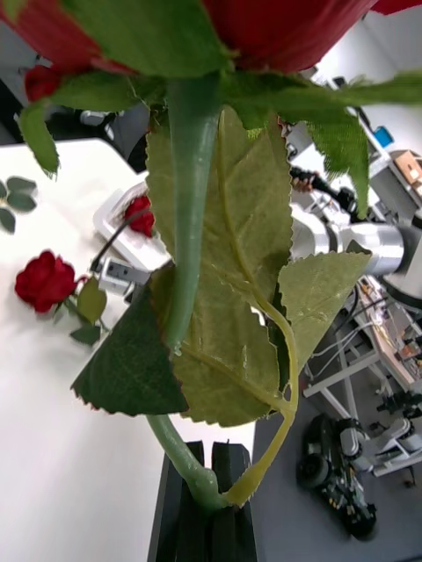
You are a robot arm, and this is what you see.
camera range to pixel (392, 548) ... 8.1 feet
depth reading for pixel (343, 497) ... 6.9 feet
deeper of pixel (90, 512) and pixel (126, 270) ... pixel (126, 270)
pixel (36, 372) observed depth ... 1.4 feet
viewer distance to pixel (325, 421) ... 8.0 feet
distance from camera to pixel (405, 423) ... 6.7 feet
